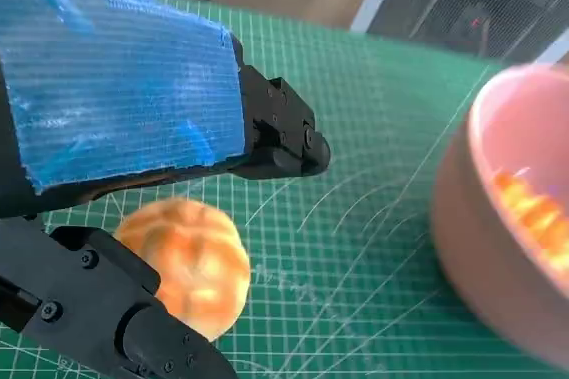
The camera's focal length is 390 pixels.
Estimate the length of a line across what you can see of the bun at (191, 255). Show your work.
Physical span ≈ 7.2 cm
Endpoints: (154, 201), (236, 319)
Span in pixels = √((236 − 154)² + (319 − 201)²) = 144 px
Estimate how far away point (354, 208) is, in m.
0.274
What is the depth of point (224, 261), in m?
0.179
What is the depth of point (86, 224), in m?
0.223
